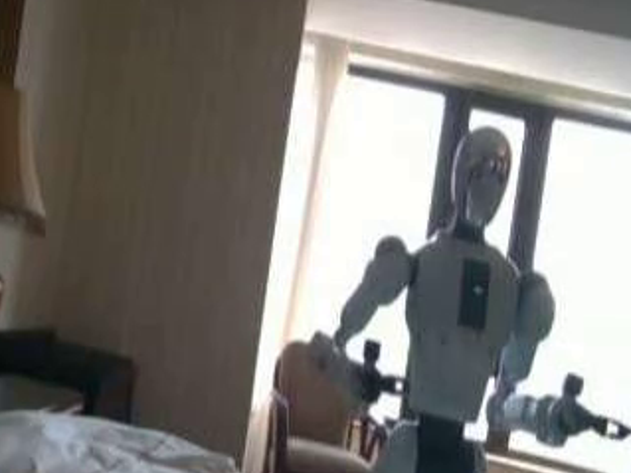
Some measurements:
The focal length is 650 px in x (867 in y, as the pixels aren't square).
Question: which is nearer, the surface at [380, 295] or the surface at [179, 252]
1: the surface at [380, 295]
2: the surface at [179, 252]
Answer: 1

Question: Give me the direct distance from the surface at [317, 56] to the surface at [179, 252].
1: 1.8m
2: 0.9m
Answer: 1

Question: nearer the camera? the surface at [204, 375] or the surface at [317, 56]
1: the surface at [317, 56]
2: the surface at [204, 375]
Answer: 2

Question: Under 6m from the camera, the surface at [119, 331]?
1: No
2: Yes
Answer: 2

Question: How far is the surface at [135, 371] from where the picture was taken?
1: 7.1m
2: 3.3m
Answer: 2

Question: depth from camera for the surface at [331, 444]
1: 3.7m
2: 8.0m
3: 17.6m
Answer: 1

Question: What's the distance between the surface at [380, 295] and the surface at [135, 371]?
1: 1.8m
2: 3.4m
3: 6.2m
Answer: 1

